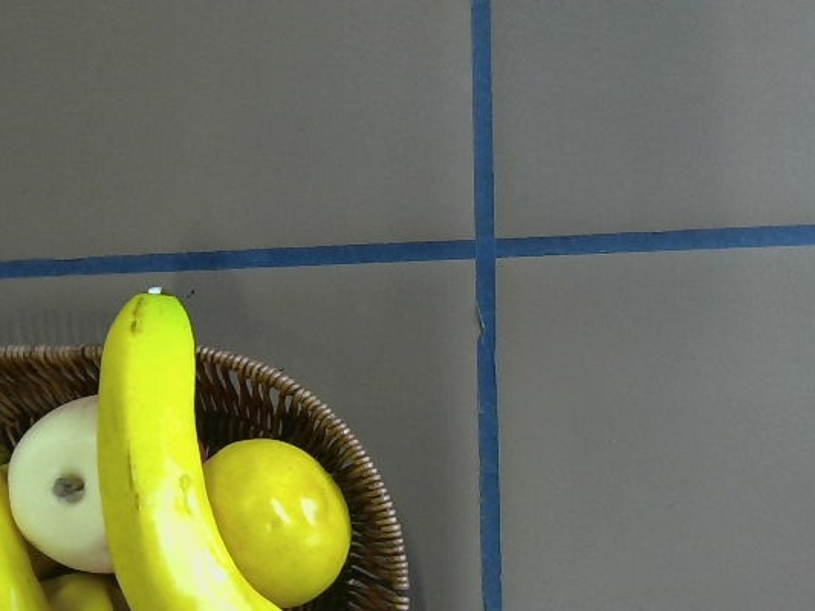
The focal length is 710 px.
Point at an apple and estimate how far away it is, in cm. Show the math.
Location: (52, 480)
Edges: (50, 413), (63, 564)
Apparent size = √((63 - 50)² + (564 - 413)²) = 152 px
Physical size ≈ 6.6 cm
Distance from the camera = focal length · physical size / apparent size = 710 · 6.6 / 152 = 30.8 cm
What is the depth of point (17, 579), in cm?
29.0
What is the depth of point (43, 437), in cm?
30.6
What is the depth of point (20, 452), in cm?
30.7
